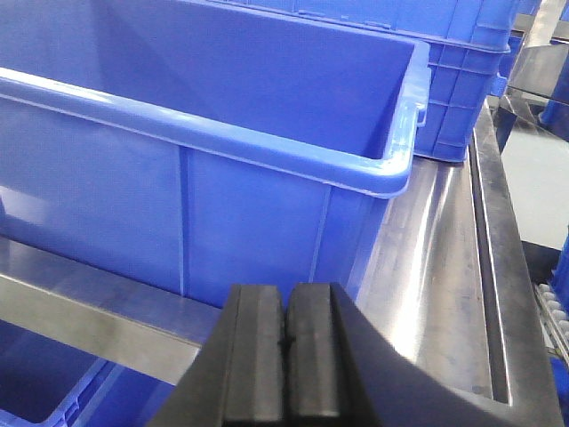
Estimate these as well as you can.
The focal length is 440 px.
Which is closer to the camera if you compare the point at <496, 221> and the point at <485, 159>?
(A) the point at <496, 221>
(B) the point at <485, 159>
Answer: A
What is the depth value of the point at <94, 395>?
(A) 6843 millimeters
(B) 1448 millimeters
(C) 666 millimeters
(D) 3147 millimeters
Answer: C
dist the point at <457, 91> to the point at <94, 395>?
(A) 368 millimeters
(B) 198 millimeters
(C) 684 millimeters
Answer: C
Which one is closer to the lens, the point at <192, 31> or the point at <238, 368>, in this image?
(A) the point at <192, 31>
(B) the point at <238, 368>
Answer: B
